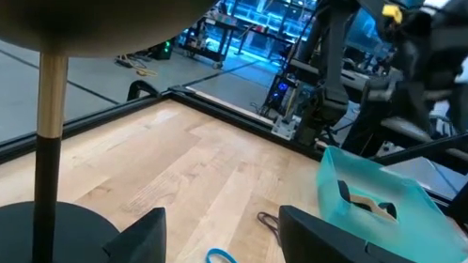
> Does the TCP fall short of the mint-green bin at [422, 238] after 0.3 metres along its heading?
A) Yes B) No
B
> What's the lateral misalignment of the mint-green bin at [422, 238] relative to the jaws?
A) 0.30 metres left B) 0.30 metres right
B
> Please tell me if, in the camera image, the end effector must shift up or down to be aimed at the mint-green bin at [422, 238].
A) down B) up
A
